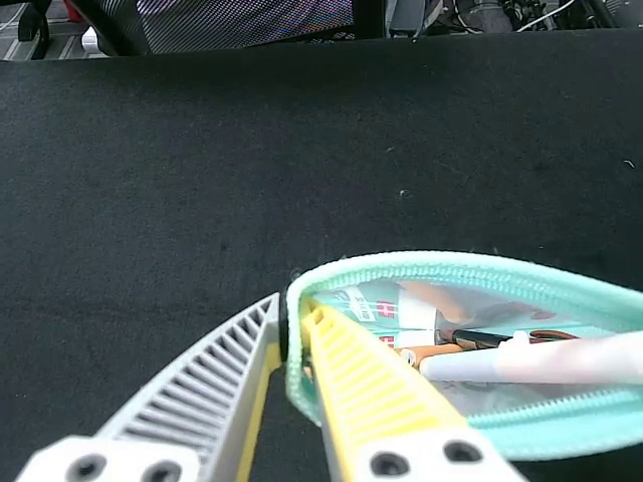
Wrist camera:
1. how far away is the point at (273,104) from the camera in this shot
around 33.9 centimeters
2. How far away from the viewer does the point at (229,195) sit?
around 31.6 centimeters
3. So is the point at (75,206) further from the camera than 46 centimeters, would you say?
no
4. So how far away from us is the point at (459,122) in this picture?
around 32.2 centimeters
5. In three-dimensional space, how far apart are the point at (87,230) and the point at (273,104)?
around 15.8 centimeters
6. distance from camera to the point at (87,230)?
around 31.5 centimeters
